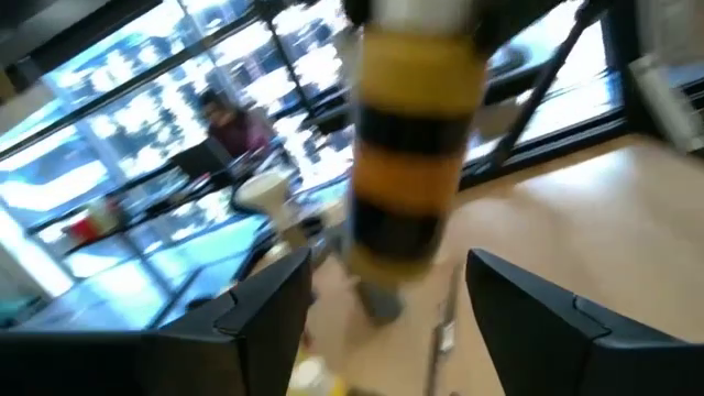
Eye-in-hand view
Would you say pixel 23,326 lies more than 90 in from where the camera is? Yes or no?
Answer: yes
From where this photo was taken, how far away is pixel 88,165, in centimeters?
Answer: 366.5 cm
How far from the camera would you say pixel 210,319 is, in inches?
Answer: 2.5 in
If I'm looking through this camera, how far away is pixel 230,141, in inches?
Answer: 102.7 in
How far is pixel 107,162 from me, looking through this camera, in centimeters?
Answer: 362.7 cm
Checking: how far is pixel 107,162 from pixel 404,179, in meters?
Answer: 4.381 m
